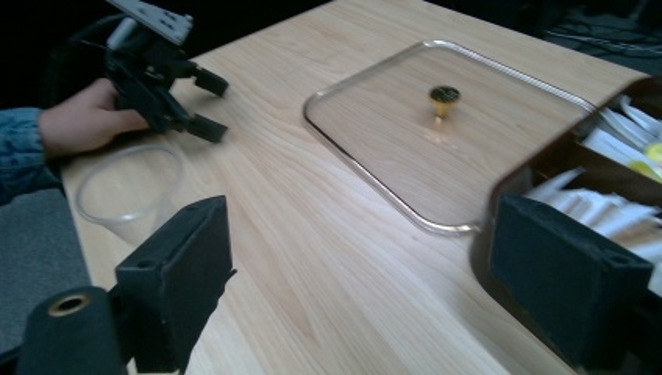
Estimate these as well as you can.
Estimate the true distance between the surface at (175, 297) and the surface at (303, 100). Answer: I'd say 384 millimeters.
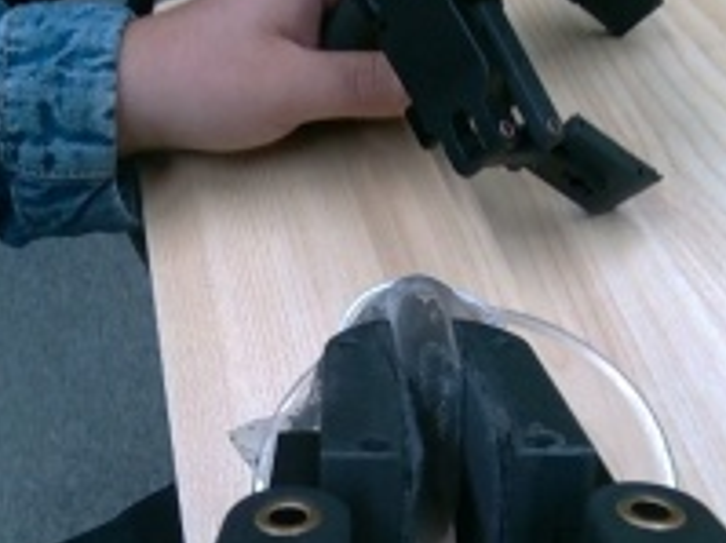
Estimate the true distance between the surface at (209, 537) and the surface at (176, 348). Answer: I'd say 72 millimeters.
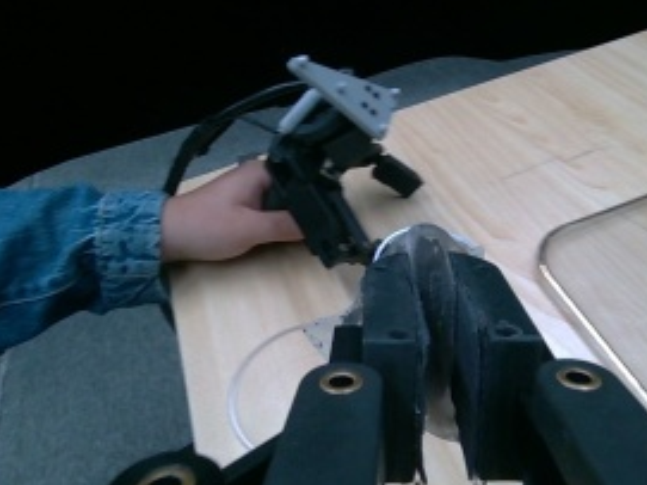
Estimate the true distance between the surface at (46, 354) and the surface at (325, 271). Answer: I'd say 1110 millimeters.
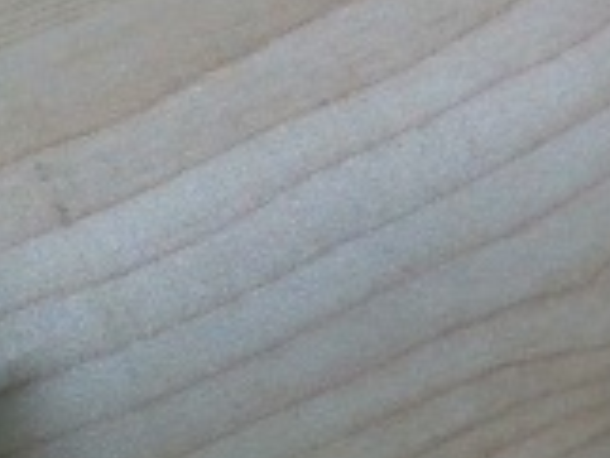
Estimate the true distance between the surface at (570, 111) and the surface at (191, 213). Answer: I'd say 55 millimeters.
